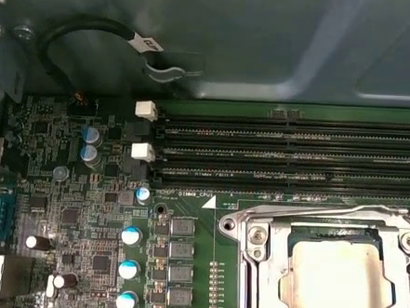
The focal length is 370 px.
Find the depth of the cpu at (338, 291). 15.8 cm
distance camera the point at (184, 210) 17.4 cm
Work out how far the point at (350, 13) is from the camera's viewpoint. 13.3 cm
What's the depth of the point at (309, 96) in this frame? 19.0 cm
